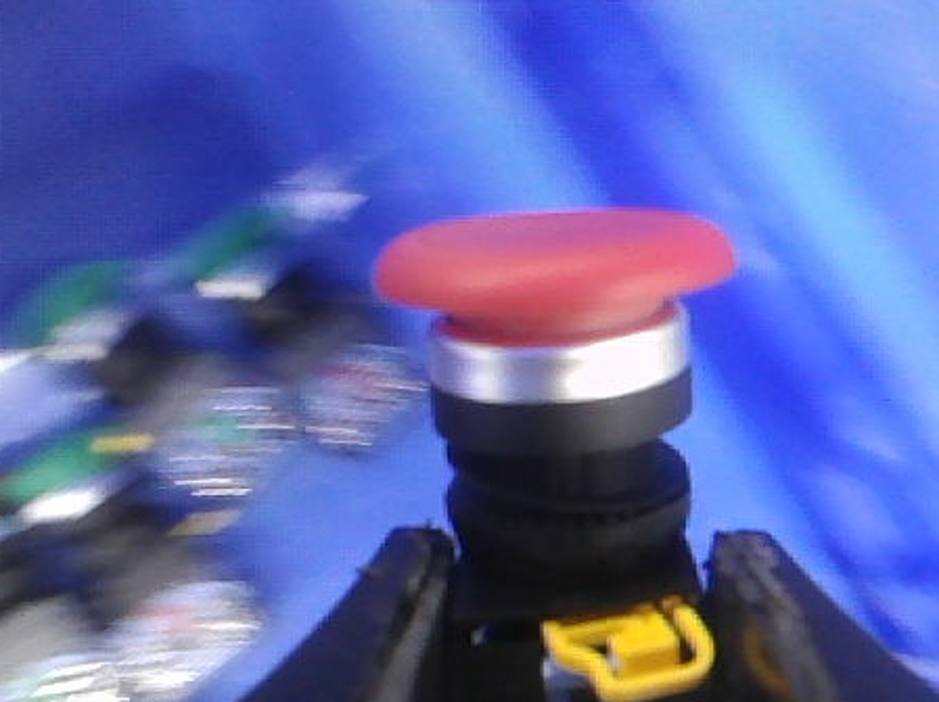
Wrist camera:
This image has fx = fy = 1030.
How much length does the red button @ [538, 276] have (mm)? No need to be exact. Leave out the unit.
40
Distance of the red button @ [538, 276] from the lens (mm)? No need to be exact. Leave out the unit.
106
